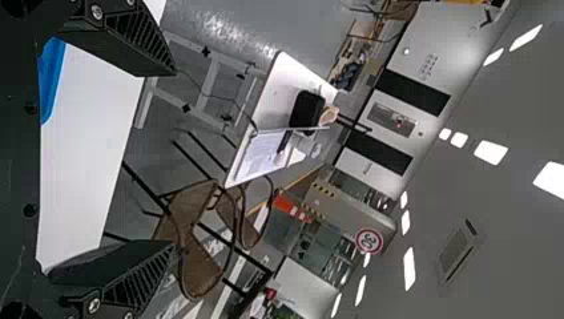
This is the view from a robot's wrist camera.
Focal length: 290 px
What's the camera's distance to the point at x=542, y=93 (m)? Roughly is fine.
About 3.9m
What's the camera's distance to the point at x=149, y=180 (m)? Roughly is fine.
About 1.9m
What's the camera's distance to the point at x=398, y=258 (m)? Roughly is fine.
About 6.0m
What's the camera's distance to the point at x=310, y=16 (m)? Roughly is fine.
About 2.9m
